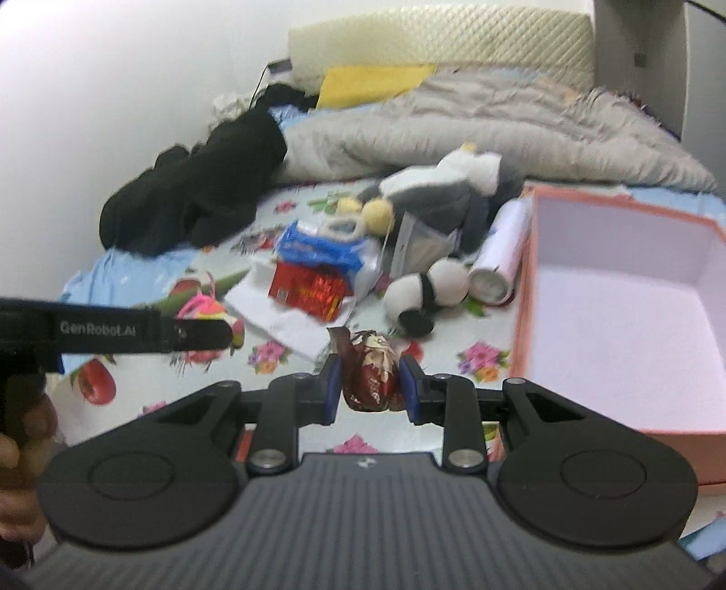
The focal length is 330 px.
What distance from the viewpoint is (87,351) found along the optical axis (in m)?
0.09

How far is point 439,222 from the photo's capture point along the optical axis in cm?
44.3

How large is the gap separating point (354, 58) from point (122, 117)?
1.30 metres

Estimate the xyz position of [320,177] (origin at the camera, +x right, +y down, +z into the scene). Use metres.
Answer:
(-0.116, -0.247, 0.779)

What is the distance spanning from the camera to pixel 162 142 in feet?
4.60

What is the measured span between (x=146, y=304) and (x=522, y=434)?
1.947 ft

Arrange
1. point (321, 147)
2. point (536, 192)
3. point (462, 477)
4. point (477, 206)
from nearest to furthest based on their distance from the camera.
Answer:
point (462, 477) < point (536, 192) < point (477, 206) < point (321, 147)

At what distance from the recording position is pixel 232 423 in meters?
0.07

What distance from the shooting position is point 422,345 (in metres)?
0.38

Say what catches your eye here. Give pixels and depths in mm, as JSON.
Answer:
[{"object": "blue bag", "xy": [318, 249], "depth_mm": 429}]

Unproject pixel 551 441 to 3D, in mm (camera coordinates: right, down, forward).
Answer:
(38, 33, 56)

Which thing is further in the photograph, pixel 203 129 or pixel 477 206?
pixel 203 129

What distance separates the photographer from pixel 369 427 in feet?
1.00

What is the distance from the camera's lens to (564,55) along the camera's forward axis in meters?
1.33

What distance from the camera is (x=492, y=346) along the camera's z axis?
357mm

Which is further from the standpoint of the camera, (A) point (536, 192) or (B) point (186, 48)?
(B) point (186, 48)

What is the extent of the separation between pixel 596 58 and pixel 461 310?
198.5 cm

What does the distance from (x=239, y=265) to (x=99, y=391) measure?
32.9 cm
